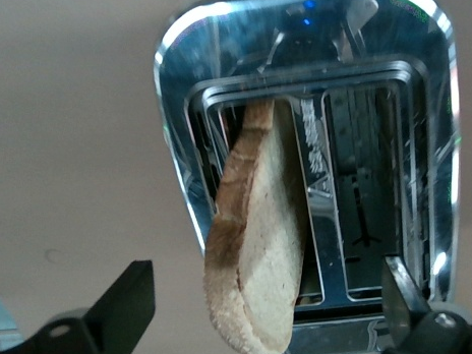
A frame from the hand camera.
Question: What's the end-effector-frame vertical offset between the gripper's line and the bread slice at (256, 236)? Measure in cm.
Answer: Up by 0.4 cm

Question: Left/right offset of the bread slice at (256, 236) with respect to the end effector? Measure in cm.
Answer: Left by 0.8 cm

Question: Distance the end effector must still advance to come level with the bread slice at (256, 236)? Measure in cm.
Answer: 2.4 cm

